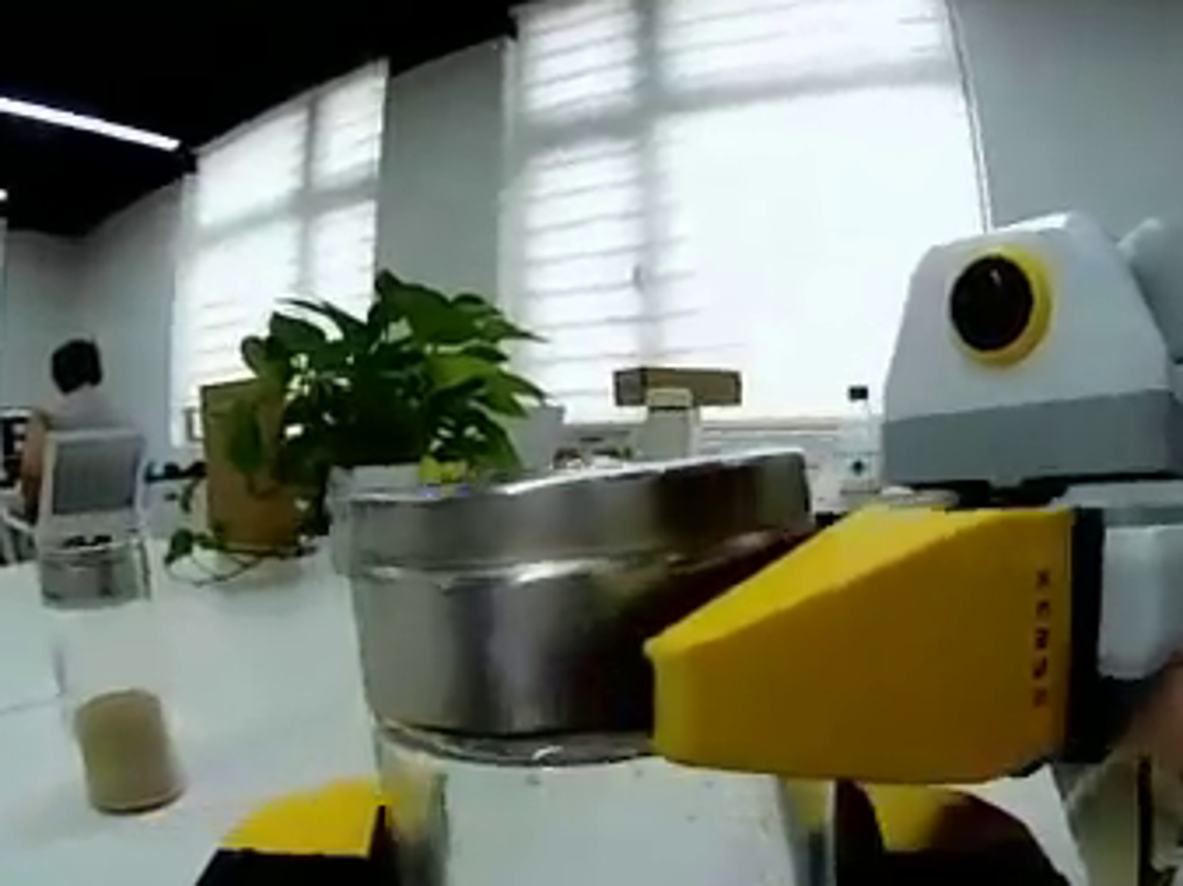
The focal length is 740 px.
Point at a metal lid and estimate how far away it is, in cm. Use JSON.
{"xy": [512, 600], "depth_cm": 6.9}
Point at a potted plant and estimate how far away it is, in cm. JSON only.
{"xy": [411, 383], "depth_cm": 79.4}
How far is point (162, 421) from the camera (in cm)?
364.3
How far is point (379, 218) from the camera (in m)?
2.869
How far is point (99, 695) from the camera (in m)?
0.244
